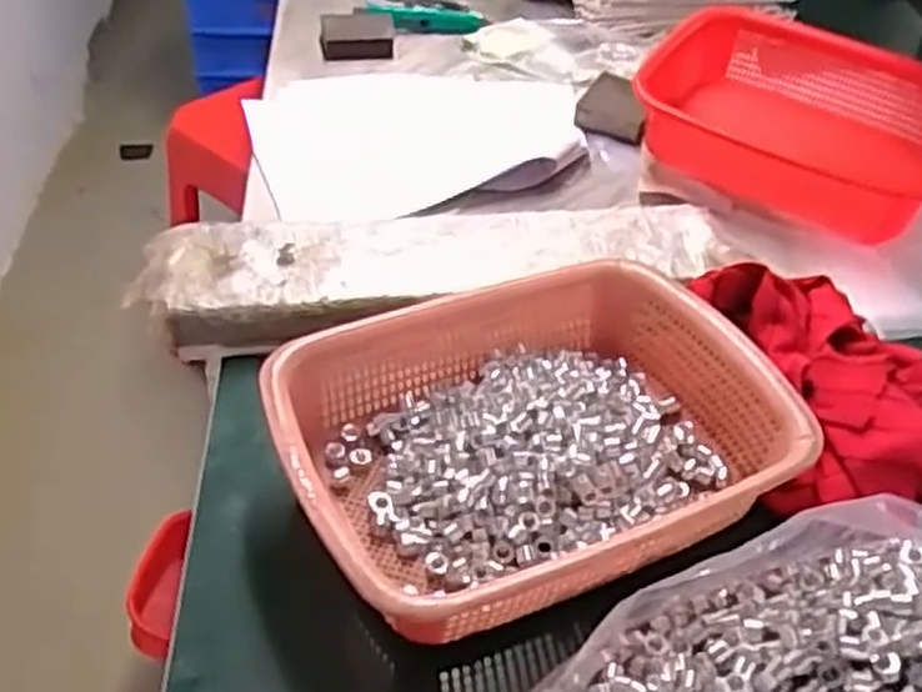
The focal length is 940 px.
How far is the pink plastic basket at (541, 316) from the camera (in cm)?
57.8
